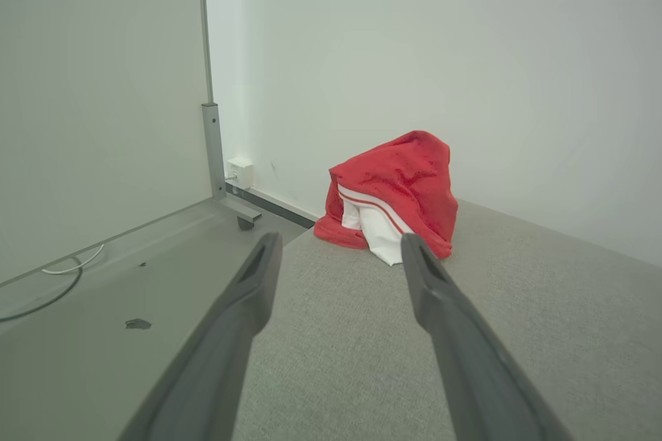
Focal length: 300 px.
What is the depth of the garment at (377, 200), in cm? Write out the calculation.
Real size ≈ 15.8 cm
Edge pixels: (326, 208), (450, 191)
Size in the image = √((450 - 326)² + (208 - 191)²) = 125 px
Depth = focal length · real size / size in the image = 300 · 15.8 / 125 = 37.9 cm
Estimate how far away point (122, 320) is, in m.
0.615
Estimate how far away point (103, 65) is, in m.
0.607
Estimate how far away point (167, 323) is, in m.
0.622
